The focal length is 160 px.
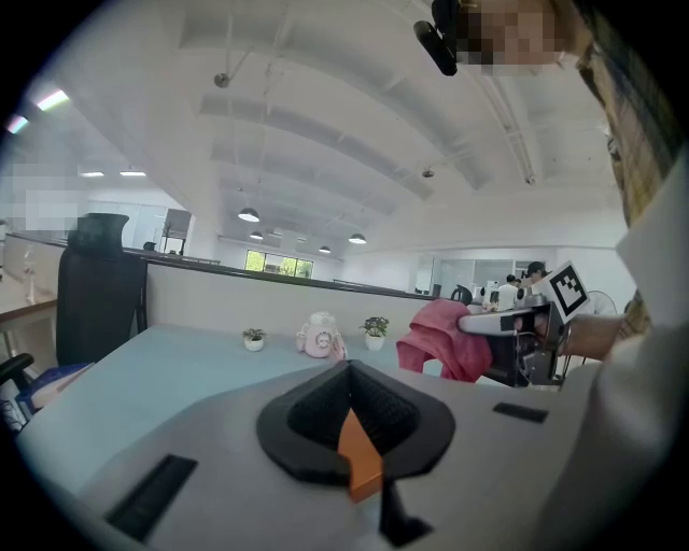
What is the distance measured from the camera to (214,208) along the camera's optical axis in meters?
3.981

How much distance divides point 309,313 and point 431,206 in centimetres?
446.7

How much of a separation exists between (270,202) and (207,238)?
2394 mm

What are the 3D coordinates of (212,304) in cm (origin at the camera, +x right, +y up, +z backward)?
(-53.0, -10.2, -52.9)

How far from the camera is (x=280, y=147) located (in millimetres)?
2757

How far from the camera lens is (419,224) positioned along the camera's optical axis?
13.613 feet

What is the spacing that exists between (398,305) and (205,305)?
1.006m

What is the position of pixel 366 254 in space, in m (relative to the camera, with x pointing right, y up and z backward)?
(0.687, 0.837, -5.652)

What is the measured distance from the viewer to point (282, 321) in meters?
0.667

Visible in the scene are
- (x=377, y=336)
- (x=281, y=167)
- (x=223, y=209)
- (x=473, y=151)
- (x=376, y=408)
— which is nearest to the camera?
(x=376, y=408)

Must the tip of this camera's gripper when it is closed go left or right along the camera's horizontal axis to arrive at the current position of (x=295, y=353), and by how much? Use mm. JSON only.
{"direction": "left", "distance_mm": 193}

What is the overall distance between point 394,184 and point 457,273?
10.236ft

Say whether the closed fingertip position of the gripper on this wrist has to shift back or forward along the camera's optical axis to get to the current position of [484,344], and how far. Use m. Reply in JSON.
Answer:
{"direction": "forward", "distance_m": 0.065}

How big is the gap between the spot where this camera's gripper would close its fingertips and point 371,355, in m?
0.594

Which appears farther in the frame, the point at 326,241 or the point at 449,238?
the point at 326,241

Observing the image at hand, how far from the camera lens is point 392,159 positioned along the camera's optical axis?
2.925 metres

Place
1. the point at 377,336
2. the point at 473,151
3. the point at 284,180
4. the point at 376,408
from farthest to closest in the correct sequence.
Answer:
1. the point at 284,180
2. the point at 473,151
3. the point at 377,336
4. the point at 376,408

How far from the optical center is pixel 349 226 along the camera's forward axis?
18.858 feet

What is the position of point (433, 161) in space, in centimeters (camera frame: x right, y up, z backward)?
(178.2, 241.2, -270.2)

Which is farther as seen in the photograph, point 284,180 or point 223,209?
point 223,209

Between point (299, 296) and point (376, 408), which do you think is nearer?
point (376, 408)

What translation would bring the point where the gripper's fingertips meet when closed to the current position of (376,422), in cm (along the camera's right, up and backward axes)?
(0.8, -2.7, 3.8)

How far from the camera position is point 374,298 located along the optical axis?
893mm

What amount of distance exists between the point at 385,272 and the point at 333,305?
15.219 feet

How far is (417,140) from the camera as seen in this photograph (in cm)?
231.7

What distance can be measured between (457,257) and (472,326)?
16.817 feet

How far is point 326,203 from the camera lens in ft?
15.244
